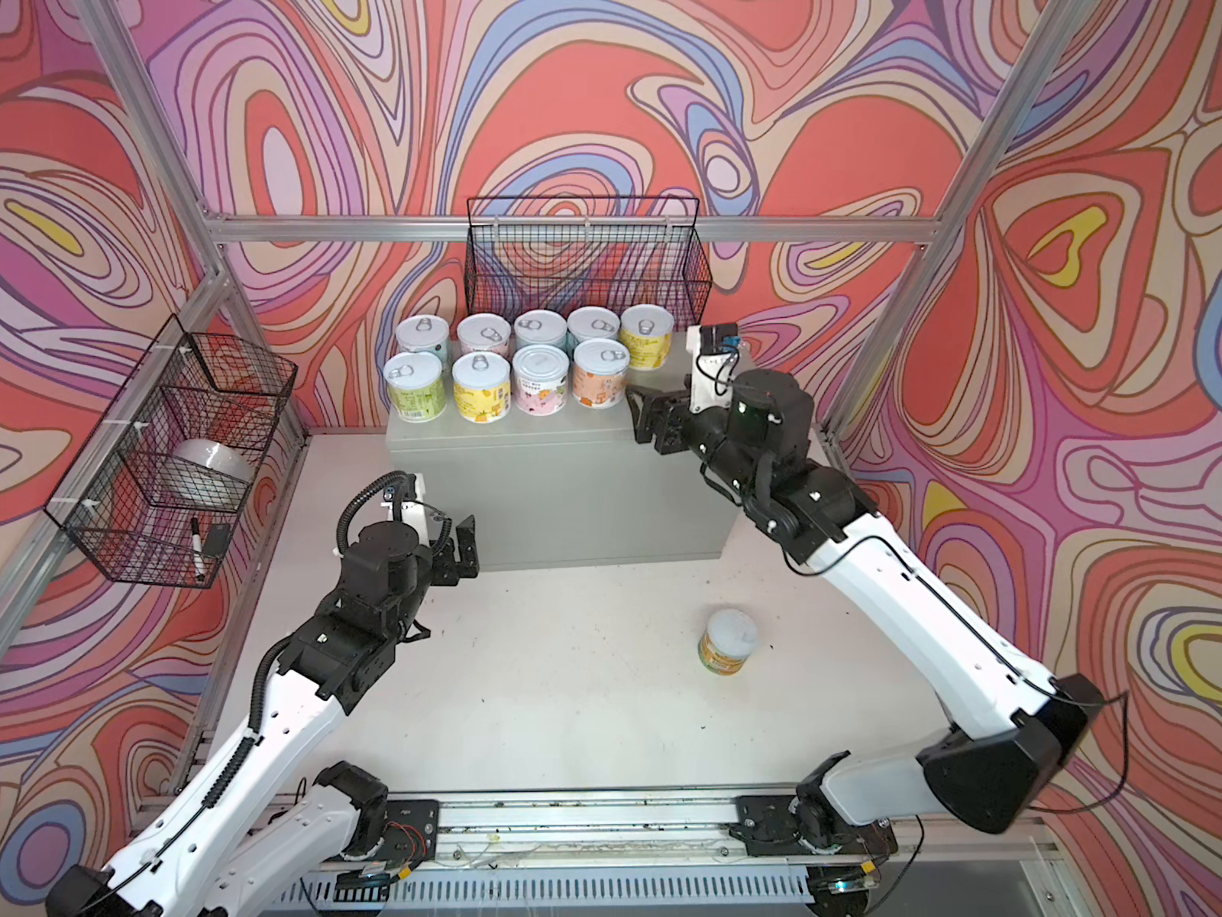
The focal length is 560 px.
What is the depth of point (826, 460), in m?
1.203
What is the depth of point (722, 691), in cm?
88.0
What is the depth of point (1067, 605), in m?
0.715
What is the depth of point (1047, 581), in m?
0.745
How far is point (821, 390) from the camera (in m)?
1.225
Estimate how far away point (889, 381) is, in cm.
110.1
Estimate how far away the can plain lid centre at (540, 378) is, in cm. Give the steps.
Edges: (540, 341), (540, 416)
Physical size ~ 10.3 cm
Size in pixels = 416 - 341 = 75 px
Depth = focal length * physical size / size in pixels = 560 * 10.3 / 75 = 76.9 cm
